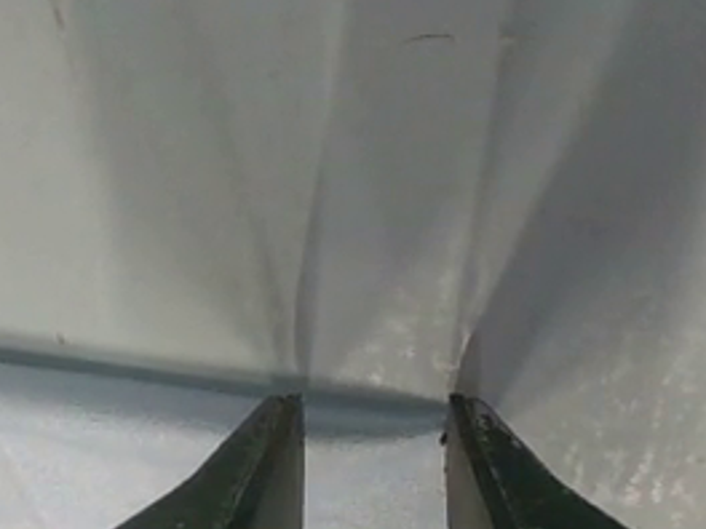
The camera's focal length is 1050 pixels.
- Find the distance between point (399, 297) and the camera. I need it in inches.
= 5
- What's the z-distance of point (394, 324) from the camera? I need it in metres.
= 0.14
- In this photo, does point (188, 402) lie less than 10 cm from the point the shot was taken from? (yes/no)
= No
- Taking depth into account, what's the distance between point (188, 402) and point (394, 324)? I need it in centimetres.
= 4
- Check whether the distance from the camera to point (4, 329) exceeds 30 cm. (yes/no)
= No
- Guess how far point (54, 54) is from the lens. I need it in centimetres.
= 13
